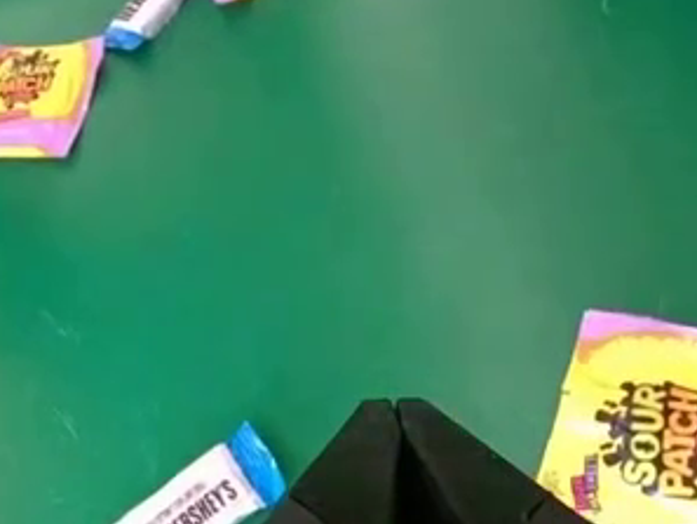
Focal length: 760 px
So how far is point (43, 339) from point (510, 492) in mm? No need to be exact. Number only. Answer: 306
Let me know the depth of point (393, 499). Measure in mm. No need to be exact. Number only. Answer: 74
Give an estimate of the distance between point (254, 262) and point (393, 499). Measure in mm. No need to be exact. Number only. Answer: 260
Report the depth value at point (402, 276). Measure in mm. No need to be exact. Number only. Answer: 305
